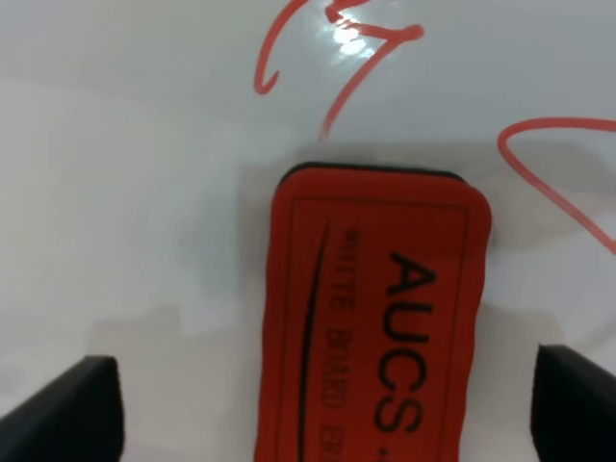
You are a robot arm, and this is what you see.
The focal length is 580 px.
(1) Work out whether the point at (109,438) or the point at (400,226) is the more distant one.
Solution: point at (400,226)
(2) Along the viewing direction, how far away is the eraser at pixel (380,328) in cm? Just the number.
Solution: 16.1
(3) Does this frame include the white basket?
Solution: nope
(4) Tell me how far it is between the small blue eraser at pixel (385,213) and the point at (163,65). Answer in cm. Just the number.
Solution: small blue eraser not found
